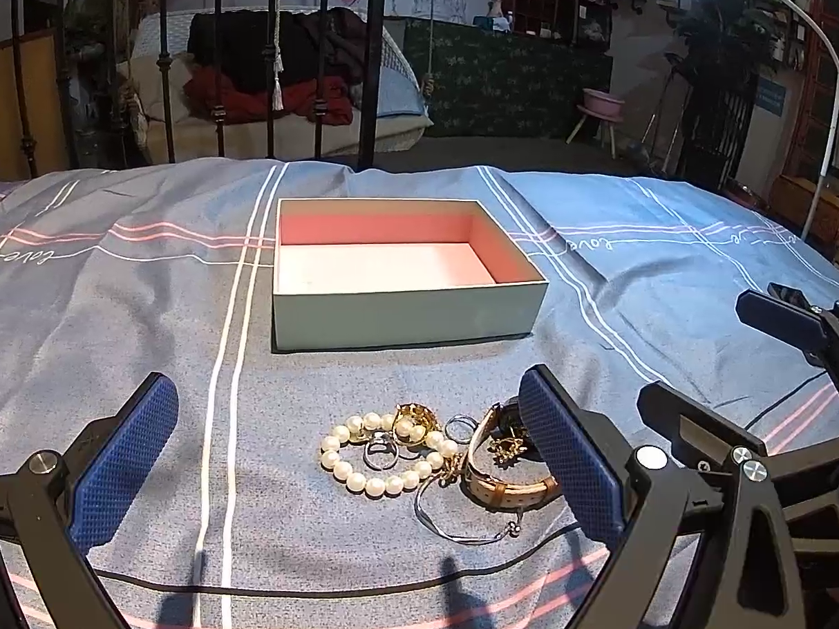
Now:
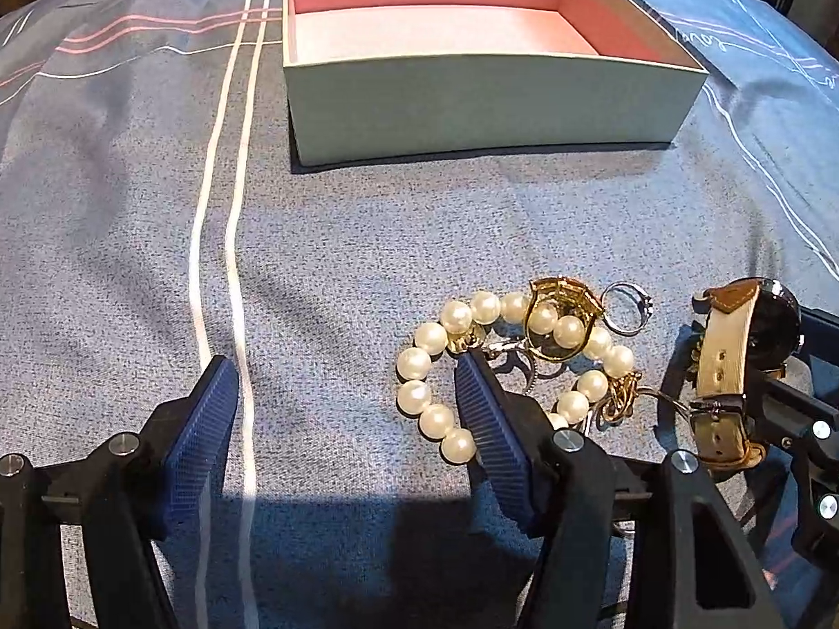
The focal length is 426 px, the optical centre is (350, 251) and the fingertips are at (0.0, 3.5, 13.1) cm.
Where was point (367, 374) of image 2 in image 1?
[302, 448]
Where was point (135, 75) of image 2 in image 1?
[172, 271]
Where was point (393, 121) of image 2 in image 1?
[335, 329]
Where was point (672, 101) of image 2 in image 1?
[522, 307]
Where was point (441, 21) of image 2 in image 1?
[381, 260]
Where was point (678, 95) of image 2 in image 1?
[525, 302]
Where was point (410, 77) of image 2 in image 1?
[348, 304]
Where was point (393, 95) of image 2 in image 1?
[331, 315]
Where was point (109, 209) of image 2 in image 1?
[160, 355]
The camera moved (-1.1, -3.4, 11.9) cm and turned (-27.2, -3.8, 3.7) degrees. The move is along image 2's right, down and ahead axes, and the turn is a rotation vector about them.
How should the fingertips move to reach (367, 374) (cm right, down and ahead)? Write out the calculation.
Match in image 1: (302, 448)
Lens distortion: too large to triangulate
Estimated depth ≈ 11.5 cm
Right of the camera = (x - centre x) · depth / focal length = (367 - 350) · 11.5 / 426 = 0.5 cm
Down from the camera = (y - centre y) · depth / focal length = (374 - 251) · 11.5 / 426 = 3.3 cm
From the fingertips = (right, down, depth) - fingertips = (0.5, 3.3, 11.5) - (0.0, 3.5, 13.1) = (0.5, -0.2, -1.6) cm
Would the fingertips close on that exact spot? yes
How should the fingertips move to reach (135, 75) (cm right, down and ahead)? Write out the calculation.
Match in image 1: (172, 271)
Lens distortion: too large to triangulate
Estimated depth ≈ 20.7 cm
Right of the camera ≈ -12.4 cm
Down from the camera ≈ -10.1 cm
From the fingertips = (right, down, depth) - fingertips = (-12.4, -10.1, 20.7) - (0.0, 3.5, 13.1) = (-12.4, -13.6, 7.6) cm
Would the fingertips close on that exact spot? no
